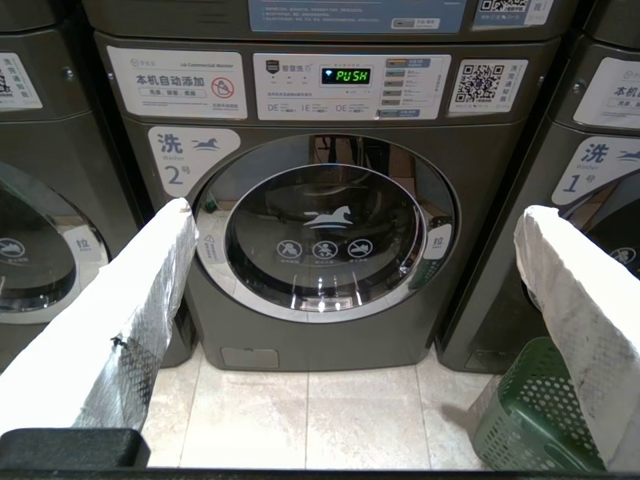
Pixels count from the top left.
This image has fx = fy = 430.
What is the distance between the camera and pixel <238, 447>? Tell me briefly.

Somewhere near 115.2cm.

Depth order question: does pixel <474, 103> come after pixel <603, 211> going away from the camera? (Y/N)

N

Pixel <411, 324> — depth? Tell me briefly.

Looks like 114.1cm.

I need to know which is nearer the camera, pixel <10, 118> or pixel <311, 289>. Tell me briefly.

The nearer one is pixel <10, 118>.

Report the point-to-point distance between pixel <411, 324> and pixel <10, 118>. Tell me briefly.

Looks like 94.4cm.

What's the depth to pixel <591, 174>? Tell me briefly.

I'd estimate 75.7cm.

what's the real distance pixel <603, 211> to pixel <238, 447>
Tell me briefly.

The distance is about 101.2cm.

